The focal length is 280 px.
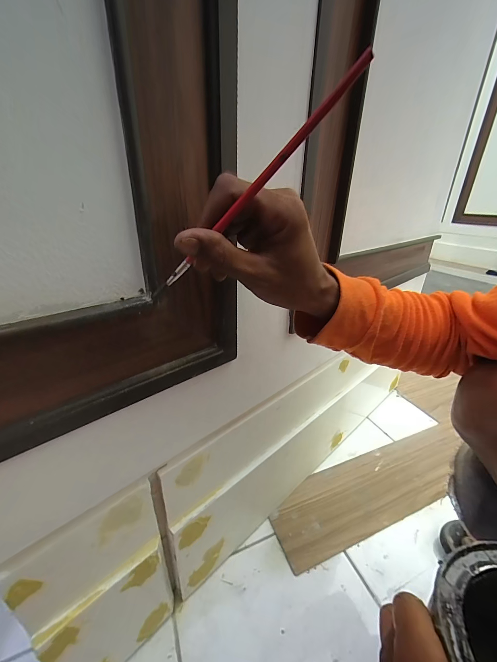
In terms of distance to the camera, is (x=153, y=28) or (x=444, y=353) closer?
(x=153, y=28)

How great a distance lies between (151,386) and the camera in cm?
27.1

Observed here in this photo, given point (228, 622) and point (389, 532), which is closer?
point (228, 622)

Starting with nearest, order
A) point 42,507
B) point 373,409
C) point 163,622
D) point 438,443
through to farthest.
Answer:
point 42,507 → point 163,622 → point 438,443 → point 373,409

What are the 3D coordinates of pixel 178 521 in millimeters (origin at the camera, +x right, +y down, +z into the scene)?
(-95, 259, 376)

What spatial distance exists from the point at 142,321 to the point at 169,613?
0.470 meters

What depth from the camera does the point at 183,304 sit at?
279mm

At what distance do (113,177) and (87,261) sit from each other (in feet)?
0.207

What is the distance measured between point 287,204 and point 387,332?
0.187 meters

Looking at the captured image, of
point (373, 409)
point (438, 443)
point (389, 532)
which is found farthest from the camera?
point (373, 409)

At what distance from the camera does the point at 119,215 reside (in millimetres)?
204

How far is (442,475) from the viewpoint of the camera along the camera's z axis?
64.0 centimetres

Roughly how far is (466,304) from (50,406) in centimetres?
41.7

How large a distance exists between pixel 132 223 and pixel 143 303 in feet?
0.204

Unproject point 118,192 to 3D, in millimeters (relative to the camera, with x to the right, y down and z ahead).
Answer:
(-94, -100, 200)

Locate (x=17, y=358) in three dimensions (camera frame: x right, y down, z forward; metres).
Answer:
(-0.162, 0.019, 0.194)

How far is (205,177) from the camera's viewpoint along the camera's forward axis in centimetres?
24.5

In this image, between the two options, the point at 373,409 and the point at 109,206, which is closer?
the point at 109,206

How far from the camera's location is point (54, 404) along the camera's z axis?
22.0 cm

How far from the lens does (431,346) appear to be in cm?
31.5

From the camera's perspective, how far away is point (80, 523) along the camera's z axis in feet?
0.897

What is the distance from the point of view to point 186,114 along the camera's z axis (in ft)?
0.714

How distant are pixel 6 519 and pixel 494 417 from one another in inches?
17.41
